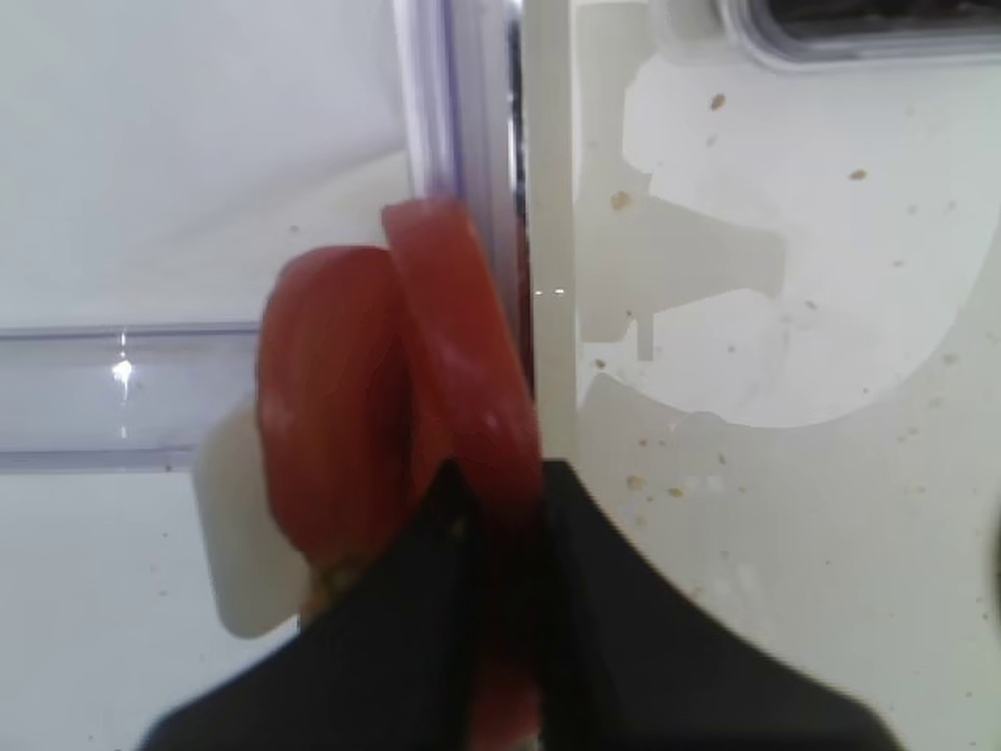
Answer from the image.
### Is the width of the red tomato slice above 0.029 meters?
No

